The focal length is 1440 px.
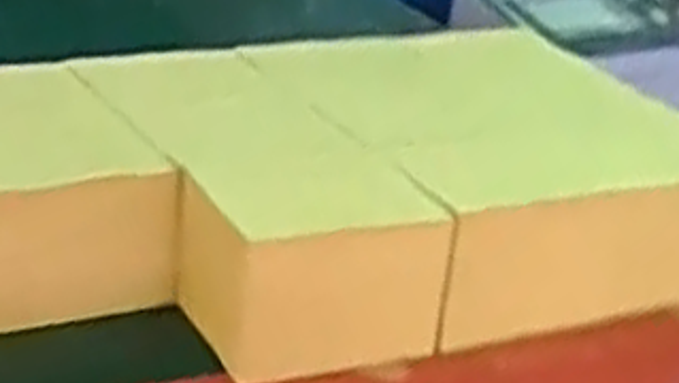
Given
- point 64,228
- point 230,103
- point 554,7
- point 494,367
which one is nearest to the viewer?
point 64,228

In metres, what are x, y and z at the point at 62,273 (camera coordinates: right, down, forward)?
(-0.189, 0.056, 0.970)

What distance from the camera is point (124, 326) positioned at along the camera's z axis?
1.009 metres

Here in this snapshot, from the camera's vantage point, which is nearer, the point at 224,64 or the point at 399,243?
the point at 399,243

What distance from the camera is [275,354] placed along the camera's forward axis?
39.68 inches

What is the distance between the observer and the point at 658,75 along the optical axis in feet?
7.849

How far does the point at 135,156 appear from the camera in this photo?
114.4 cm

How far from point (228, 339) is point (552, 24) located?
140.4cm

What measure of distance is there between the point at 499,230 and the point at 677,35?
1.482 m

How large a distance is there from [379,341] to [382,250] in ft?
0.238

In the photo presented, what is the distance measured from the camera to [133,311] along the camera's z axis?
100.5 cm

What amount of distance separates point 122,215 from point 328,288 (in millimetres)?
152

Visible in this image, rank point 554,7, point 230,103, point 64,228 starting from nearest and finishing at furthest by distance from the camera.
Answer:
point 64,228 → point 230,103 → point 554,7

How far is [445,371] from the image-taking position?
1.028 meters

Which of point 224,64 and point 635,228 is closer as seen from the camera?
point 635,228

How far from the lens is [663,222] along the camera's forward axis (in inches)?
41.96

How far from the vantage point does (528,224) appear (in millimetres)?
1030

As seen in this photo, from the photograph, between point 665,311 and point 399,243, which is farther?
point 665,311

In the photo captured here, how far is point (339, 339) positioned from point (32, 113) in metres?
0.307

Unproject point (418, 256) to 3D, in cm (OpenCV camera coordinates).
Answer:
(5.5, 4.6, 100.9)

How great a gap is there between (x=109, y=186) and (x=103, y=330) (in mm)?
106

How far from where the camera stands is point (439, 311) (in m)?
1.034

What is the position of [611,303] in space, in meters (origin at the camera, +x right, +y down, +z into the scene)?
(0.208, 0.086, 1.107)
